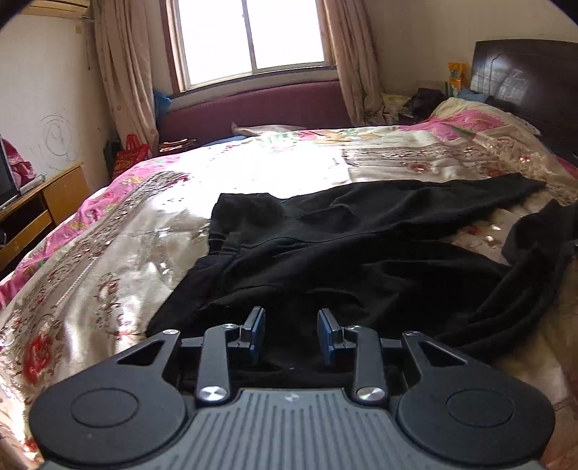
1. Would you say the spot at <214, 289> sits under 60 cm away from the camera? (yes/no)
Yes
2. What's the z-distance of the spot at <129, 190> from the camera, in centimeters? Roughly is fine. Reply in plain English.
Seen from the camera, the spot at <129, 190> lies at a depth of 85 cm.
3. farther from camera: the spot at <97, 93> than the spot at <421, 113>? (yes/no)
Yes
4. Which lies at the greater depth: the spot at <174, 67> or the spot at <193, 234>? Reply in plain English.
In terms of distance to the camera, between the spot at <174, 67> and the spot at <193, 234> the larger belongs to the spot at <174, 67>.
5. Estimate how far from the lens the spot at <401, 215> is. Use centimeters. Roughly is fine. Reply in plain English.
The range from the camera to the spot at <401, 215> is 42 cm.
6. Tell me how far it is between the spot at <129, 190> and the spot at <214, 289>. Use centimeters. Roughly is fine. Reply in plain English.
Taking depth into account, the spot at <129, 190> and the spot at <214, 289> are 83 cm apart.
